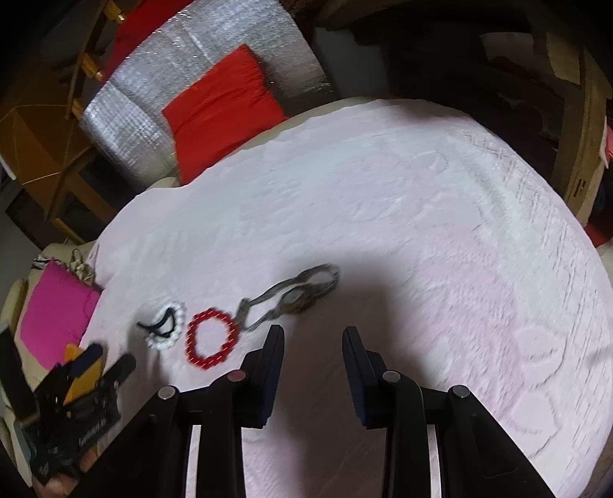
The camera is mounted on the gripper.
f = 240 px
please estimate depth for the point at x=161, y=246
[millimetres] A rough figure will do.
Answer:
I'd estimate 375mm.
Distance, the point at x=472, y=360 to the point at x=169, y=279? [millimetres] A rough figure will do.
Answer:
Around 343mm.
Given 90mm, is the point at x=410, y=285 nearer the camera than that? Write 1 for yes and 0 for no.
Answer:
0
